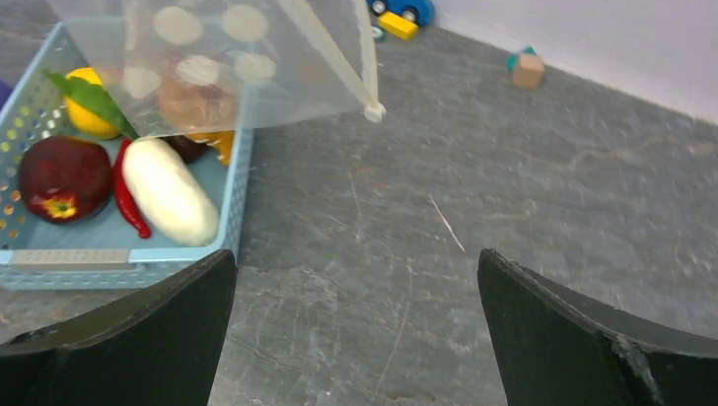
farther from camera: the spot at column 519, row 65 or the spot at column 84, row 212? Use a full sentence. Measured from the camera, the farther of the spot at column 519, row 65 and the spot at column 84, row 212 is the spot at column 519, row 65.
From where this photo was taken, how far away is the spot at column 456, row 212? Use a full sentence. The camera depth at the spot at column 456, row 212 is 434 millimeters.
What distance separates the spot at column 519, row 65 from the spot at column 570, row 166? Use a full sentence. The actual distance between the spot at column 519, row 65 and the spot at column 570, row 166 is close to 150 millimeters.
